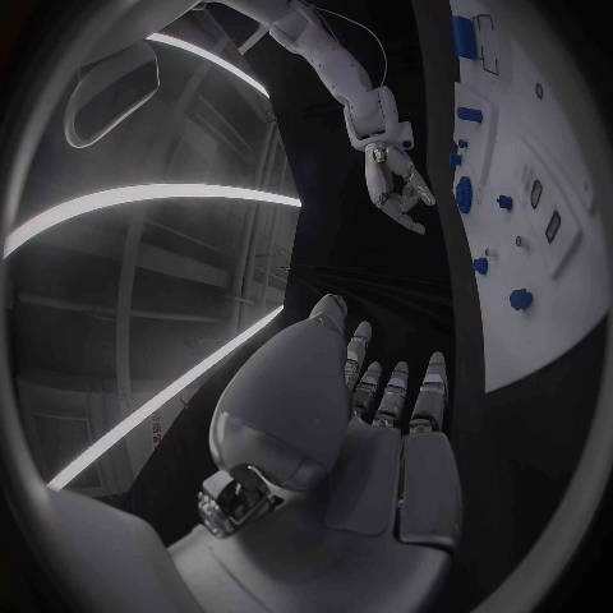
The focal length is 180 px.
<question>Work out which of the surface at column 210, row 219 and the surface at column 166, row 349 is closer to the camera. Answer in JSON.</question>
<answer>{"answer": "surface at column 166, row 349"}</answer>
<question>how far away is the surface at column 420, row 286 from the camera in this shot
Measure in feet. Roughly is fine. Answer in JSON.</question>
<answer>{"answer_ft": 3}</answer>
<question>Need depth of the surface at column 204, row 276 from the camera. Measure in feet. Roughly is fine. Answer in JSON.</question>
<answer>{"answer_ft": 7}</answer>
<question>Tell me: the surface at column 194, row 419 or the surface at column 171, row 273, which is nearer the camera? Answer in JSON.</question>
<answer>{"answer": "surface at column 194, row 419"}</answer>
